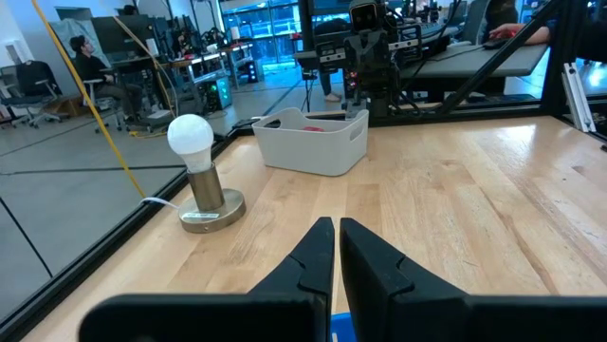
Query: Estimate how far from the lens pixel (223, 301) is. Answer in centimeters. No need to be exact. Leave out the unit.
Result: 4
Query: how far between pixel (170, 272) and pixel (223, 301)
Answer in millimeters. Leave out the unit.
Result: 379
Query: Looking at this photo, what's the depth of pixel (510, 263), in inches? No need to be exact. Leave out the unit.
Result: 12
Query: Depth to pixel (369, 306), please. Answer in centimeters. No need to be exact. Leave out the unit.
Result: 7
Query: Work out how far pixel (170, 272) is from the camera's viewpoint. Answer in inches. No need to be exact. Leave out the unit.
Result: 14
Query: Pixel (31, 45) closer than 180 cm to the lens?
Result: no
